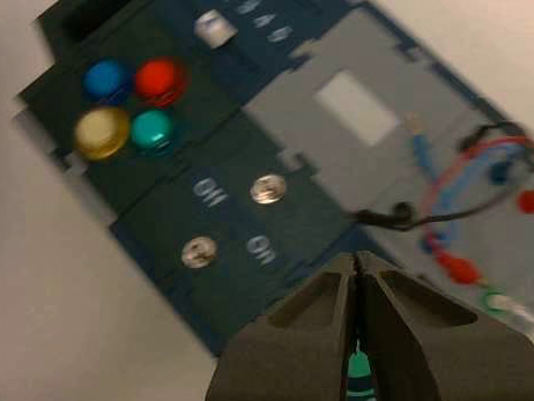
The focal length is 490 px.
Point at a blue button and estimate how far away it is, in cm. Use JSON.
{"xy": [108, 75], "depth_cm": 29.8}
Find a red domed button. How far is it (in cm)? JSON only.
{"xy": [158, 81], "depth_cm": 29.5}
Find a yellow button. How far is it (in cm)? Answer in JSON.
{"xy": [104, 124], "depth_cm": 29.1}
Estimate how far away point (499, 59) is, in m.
0.39
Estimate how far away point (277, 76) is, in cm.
30.2
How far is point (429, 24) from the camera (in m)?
0.40
